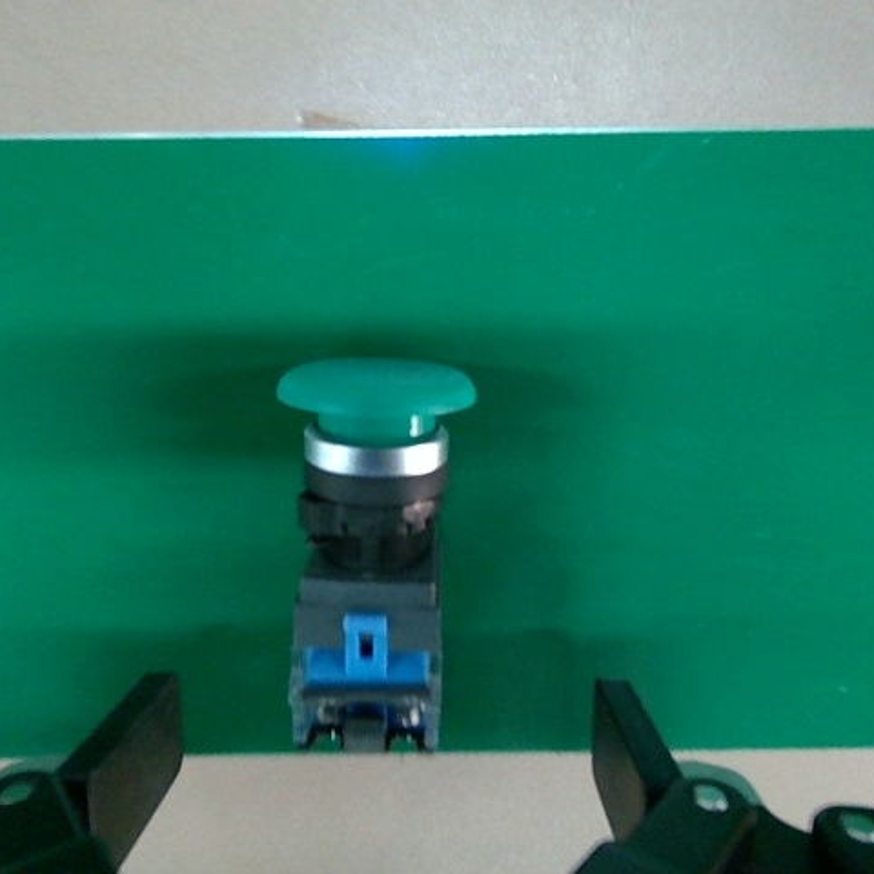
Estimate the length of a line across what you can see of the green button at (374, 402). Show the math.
True span ≈ 3.6 cm
Edge pixels: (283, 402), (474, 402)
Span in the image = 474 - 283 = 191 px
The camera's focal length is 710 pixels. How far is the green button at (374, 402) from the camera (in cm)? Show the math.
Distance from the camera = focal length · true span / span in the image = 710 · 3.6 / 191 = 13.4 cm
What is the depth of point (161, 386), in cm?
15.4
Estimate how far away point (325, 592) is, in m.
0.131
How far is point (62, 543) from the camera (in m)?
0.163
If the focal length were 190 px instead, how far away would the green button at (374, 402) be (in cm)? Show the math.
Distance from the camera = focal length · true span / span in the image = 190 · 3.6 / 191 = 3.6 cm
